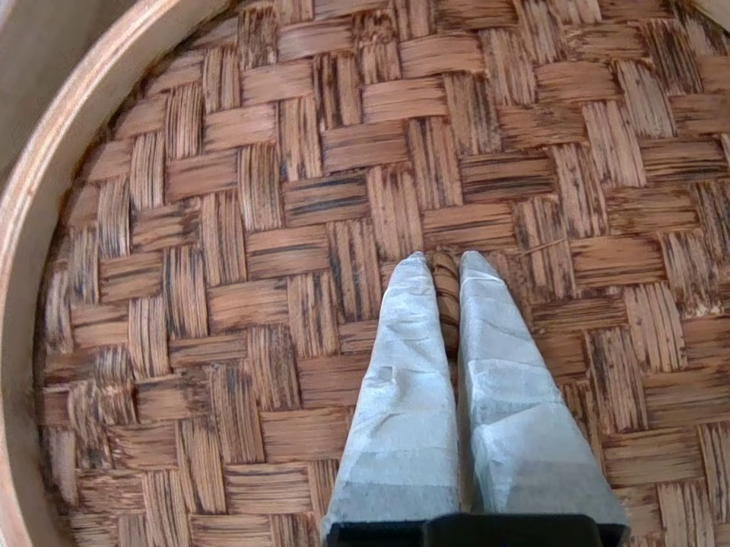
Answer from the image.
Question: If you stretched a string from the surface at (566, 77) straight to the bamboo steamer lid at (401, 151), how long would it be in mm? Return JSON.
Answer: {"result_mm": 59}

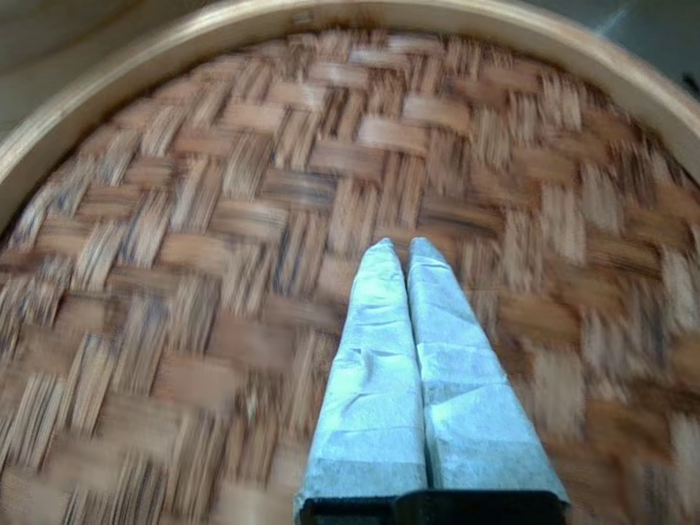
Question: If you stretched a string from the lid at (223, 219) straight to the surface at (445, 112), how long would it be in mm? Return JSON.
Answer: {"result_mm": 82}

